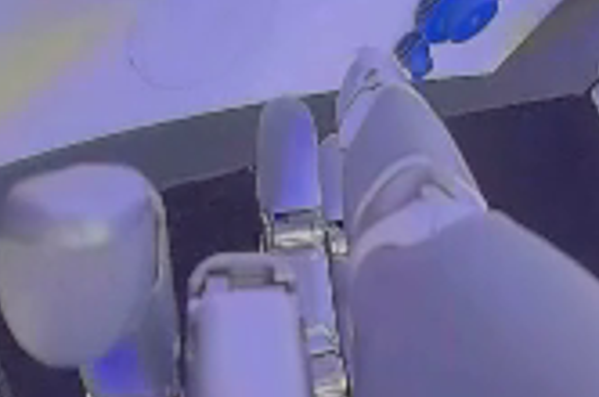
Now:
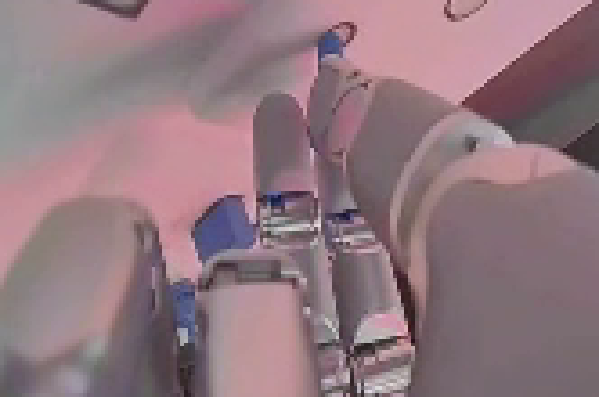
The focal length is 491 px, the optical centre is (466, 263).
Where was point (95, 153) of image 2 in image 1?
out of view
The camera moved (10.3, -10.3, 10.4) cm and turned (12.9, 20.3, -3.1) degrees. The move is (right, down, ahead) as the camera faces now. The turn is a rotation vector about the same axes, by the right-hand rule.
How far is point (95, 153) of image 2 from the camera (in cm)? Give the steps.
Match in image 1: out of view, so can't triangulate
Estimated depth ≈ 11.3 cm
